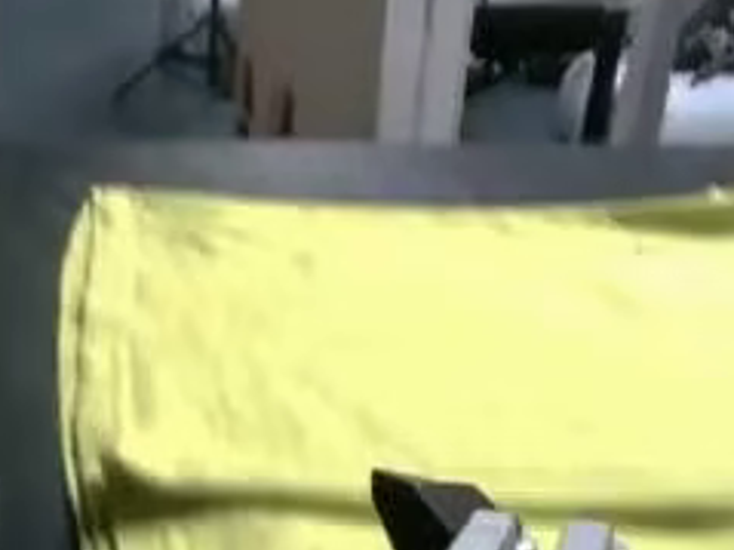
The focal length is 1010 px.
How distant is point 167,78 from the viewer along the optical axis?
367.0 centimetres

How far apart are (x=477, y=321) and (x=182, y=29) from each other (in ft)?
12.309

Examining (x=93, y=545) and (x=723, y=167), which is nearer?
(x=93, y=545)

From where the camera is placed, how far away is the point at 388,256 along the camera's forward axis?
473 mm

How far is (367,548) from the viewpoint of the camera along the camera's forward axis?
294 mm

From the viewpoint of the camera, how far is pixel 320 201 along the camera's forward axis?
537mm

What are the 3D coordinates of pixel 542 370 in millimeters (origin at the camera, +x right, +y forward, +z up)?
(62, 398, -35)

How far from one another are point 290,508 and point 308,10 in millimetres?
1263

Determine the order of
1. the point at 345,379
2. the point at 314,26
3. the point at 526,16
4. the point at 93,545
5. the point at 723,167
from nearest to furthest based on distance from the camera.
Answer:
the point at 93,545
the point at 345,379
the point at 723,167
the point at 314,26
the point at 526,16

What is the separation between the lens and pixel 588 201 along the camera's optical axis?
0.572 meters

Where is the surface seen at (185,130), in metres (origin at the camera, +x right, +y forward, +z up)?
(-0.572, 3.129, 0.453)

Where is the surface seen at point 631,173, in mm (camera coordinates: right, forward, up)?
(146, 621, 58)

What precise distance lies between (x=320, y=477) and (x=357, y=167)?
293 millimetres

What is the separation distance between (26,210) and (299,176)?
0.156 metres

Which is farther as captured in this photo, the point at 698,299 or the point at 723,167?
the point at 723,167

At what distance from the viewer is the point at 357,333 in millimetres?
409

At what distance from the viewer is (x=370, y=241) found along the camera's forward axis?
1.588ft

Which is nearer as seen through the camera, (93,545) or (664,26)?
(93,545)

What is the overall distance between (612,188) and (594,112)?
6.822 ft

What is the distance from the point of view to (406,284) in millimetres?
450

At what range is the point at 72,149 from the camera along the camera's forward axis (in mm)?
565

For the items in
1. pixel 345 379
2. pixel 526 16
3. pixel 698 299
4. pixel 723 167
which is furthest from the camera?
pixel 526 16

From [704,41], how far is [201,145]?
82.49 inches
